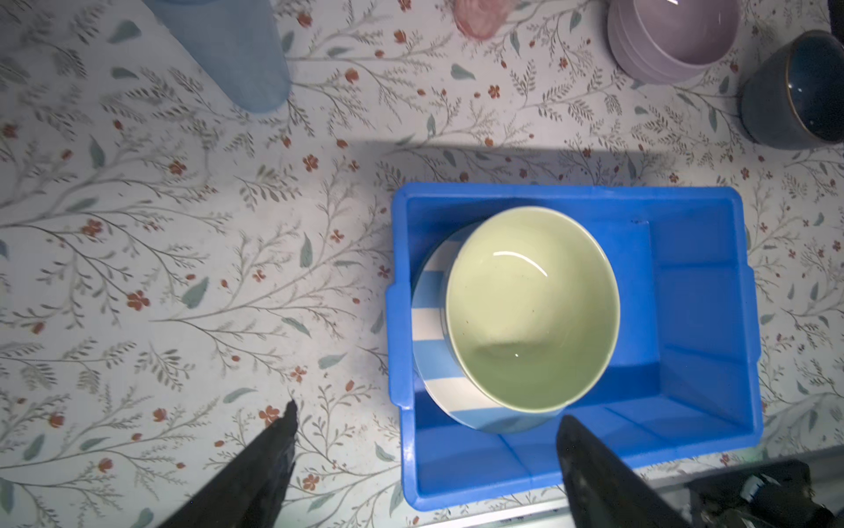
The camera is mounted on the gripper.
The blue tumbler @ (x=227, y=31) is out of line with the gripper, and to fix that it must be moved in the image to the right.
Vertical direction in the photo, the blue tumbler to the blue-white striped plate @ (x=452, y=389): down.
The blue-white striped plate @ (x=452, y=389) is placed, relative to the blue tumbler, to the right in this shot.
